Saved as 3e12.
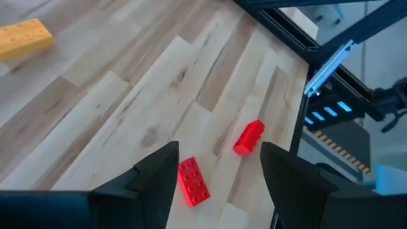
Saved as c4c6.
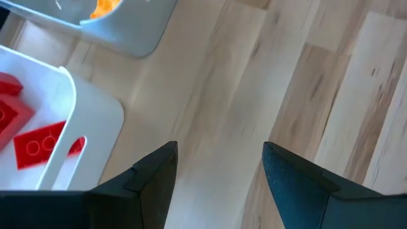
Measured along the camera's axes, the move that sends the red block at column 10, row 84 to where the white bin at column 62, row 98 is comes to 4 cm right, 1 cm down and 1 cm forward.
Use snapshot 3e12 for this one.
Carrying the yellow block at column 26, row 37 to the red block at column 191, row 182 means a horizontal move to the right in the frame.
